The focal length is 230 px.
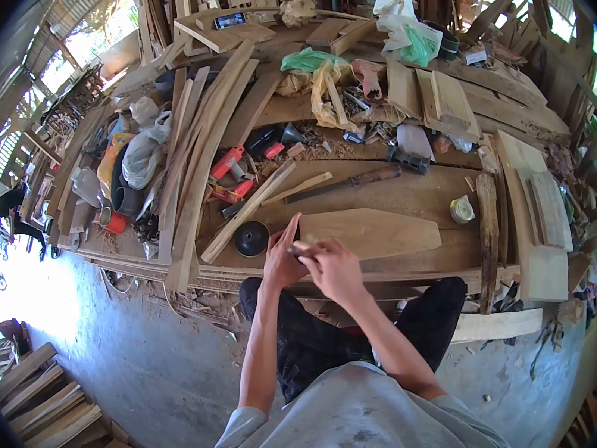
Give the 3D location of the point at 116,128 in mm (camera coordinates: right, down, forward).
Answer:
(-780, -410, 692)

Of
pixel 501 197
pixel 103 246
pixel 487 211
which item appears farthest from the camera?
pixel 103 246

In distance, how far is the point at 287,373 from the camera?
0.485 meters

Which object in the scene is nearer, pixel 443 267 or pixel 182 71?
pixel 443 267

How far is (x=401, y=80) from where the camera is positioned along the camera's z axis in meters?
0.558

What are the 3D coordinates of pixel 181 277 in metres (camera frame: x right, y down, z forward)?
(-0.298, 0.134, 0.523)

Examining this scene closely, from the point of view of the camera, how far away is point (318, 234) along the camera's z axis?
505mm

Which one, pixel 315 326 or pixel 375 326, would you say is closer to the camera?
pixel 375 326

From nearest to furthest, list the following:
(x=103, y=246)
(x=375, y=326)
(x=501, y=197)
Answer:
(x=375, y=326) < (x=501, y=197) < (x=103, y=246)

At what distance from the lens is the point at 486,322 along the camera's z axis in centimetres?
85.4

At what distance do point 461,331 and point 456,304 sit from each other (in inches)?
25.93

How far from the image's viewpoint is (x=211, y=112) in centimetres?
61.4

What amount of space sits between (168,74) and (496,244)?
1.462 meters

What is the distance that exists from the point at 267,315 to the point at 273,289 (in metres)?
0.056

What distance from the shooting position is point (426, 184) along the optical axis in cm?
55.2

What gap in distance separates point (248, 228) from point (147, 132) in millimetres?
479

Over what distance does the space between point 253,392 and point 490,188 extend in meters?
0.749

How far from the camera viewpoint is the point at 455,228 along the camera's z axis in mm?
497

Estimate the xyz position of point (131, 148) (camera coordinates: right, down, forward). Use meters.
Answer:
(-0.550, -0.248, 0.579)

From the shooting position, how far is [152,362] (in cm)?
106.4

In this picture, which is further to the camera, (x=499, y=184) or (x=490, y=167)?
(x=490, y=167)

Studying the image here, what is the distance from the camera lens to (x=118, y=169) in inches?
23.42

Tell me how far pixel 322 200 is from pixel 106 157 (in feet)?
2.547
